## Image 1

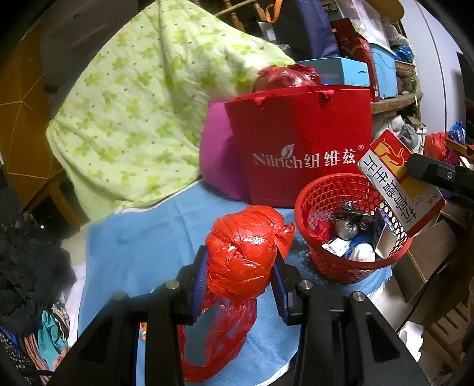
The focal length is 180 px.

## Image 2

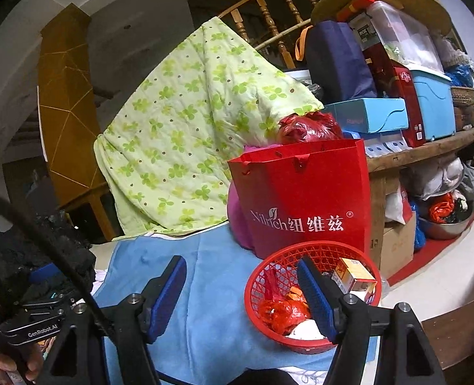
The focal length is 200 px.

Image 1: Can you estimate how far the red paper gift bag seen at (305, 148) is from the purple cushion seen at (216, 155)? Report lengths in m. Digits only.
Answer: 0.331
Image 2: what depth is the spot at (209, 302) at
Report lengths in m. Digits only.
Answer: 0.475
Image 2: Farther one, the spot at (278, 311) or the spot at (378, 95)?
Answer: spot at (378, 95)
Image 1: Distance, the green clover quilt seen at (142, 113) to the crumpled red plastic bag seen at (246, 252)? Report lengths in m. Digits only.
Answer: 1.101
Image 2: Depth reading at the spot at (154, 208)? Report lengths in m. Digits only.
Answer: 1.131
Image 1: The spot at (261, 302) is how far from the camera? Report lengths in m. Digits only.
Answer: 0.319
